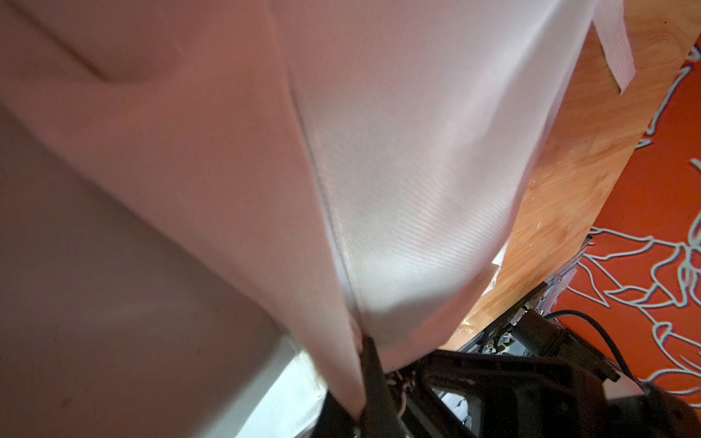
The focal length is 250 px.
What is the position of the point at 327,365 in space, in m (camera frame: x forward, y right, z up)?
(0.078, -0.009, -0.046)

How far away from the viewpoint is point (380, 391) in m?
0.068

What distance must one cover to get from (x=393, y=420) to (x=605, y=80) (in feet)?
1.199

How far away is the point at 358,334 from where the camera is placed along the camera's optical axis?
96 millimetres

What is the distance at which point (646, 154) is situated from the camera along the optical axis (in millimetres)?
492

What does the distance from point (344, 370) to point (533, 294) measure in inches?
21.65

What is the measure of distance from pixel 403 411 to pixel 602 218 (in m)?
0.731

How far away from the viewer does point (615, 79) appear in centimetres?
26.9

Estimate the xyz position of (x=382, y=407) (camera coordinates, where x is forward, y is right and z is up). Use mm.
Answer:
(63, 7, -47)

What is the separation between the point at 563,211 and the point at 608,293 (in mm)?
435

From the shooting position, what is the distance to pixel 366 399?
0.214 ft

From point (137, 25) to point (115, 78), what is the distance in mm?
13

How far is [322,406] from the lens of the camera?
6.4cm

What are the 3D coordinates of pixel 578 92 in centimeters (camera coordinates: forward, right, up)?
(23.4, 21.2, 10.5)

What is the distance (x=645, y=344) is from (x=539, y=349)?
0.386 m

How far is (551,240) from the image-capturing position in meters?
0.404

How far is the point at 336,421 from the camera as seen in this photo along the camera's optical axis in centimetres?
5.9

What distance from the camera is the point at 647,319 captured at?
0.554 metres
